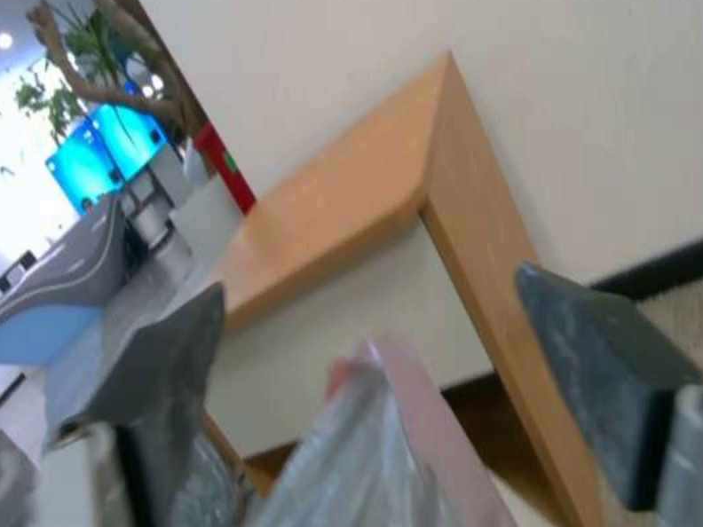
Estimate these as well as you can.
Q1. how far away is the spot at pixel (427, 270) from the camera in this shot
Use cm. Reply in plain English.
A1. The distance between the lens and the spot at pixel (427, 270) is 39.7 centimeters.

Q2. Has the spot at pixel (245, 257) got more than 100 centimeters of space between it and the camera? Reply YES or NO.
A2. NO

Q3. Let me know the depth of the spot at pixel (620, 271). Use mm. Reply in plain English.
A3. The camera is separated from the spot at pixel (620, 271) by 762 millimeters.

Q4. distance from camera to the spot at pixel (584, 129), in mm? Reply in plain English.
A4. From the lens, the spot at pixel (584, 129) is about 674 millimeters away.

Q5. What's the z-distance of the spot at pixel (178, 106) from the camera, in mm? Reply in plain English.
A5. The depth of the spot at pixel (178, 106) is 1270 millimeters.

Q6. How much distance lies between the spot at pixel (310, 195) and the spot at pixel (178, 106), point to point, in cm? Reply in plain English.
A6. The spot at pixel (310, 195) and the spot at pixel (178, 106) sit about 89.1 centimeters from each other.

